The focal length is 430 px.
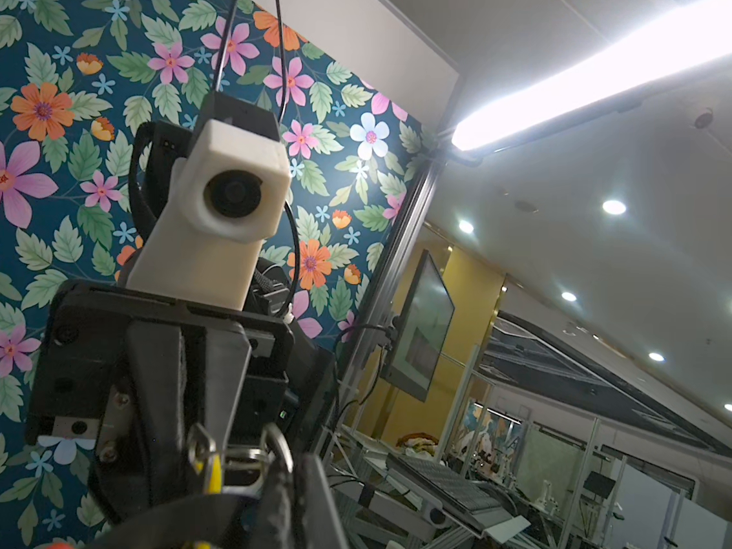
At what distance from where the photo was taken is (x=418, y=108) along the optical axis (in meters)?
1.032

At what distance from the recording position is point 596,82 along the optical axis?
58.8 cm

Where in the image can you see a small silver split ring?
[280,441]

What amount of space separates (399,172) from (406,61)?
1.015 ft

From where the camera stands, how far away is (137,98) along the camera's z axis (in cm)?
65.8

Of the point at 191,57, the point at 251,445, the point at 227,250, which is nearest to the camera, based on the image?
the point at 227,250

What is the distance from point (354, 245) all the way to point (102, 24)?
1.858 feet

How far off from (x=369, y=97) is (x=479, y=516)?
680mm

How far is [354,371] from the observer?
0.815 metres

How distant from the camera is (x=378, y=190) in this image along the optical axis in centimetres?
86.1

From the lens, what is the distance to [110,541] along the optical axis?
9.0 centimetres

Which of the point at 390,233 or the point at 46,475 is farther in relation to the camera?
the point at 390,233

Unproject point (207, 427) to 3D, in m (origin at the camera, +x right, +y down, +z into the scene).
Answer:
(-0.051, 0.046, 0.137)

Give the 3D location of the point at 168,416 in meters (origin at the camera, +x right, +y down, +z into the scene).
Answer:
(-0.064, 0.042, 0.135)

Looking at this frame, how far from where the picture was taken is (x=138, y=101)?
65.9 centimetres

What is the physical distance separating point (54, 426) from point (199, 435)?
3.17 inches

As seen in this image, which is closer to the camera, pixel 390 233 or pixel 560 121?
pixel 560 121

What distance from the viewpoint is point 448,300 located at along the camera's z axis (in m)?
0.923
